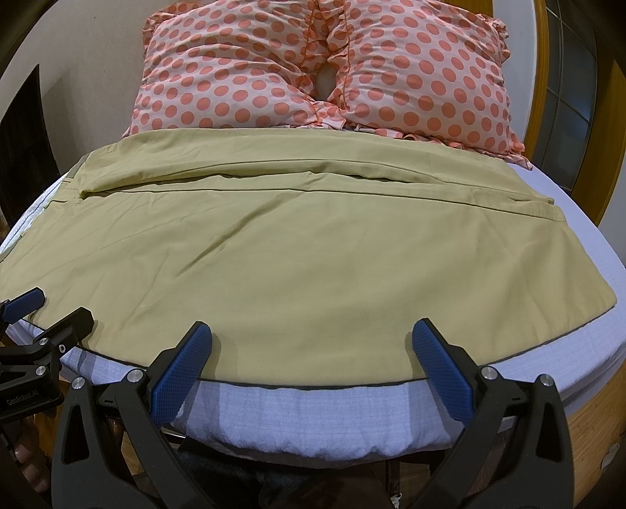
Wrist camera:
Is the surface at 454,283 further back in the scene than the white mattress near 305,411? yes
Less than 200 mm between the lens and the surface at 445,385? yes
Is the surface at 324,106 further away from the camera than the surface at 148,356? yes
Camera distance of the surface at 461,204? around 213 mm
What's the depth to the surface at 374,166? around 241 mm
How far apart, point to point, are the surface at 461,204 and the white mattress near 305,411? around 235 mm
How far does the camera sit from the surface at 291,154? around 256 mm
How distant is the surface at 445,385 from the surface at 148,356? around 144 mm
